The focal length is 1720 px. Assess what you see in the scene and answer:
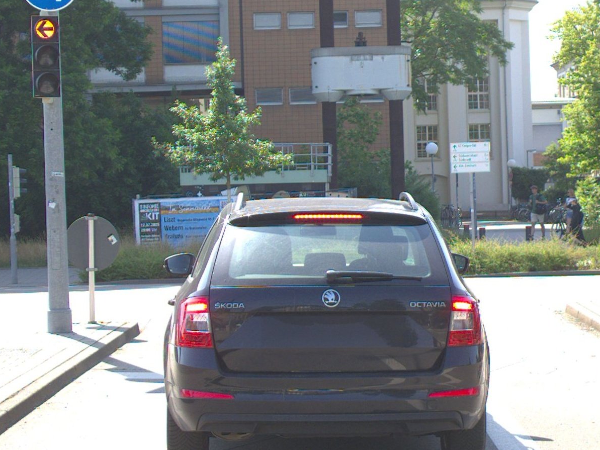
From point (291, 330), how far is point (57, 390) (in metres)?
4.70

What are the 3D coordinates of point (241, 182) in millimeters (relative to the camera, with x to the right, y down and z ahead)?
(-1525, -1105, 45253)

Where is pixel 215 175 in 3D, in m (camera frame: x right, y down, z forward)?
(-2.72, -1.57, 55.67)

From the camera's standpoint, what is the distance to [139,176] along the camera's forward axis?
63.0 meters

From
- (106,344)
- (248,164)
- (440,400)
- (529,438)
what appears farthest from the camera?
(248,164)

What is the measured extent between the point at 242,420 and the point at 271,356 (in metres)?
0.34

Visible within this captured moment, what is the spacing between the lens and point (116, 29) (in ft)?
205

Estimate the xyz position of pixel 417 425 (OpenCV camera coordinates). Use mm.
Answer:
(577, 975, 8451)

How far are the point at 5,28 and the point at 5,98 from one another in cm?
977

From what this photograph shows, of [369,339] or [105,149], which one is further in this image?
[105,149]

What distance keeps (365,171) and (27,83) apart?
15082 millimetres

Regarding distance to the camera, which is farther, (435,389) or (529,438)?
(529,438)

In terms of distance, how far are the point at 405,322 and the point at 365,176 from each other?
5654cm

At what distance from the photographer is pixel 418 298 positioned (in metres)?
8.48

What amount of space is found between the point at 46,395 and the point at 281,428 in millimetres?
3973

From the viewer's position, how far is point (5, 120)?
54.7 meters

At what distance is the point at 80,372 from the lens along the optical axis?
13.5 m

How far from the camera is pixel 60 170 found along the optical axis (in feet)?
185

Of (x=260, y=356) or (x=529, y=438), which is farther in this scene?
(x=529, y=438)

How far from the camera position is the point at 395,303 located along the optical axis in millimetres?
8515

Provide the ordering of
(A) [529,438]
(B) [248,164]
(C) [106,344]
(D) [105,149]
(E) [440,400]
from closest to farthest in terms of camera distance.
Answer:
(E) [440,400], (A) [529,438], (C) [106,344], (B) [248,164], (D) [105,149]

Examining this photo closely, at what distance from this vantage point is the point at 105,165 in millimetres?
58243

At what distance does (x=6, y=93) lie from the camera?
2170 inches
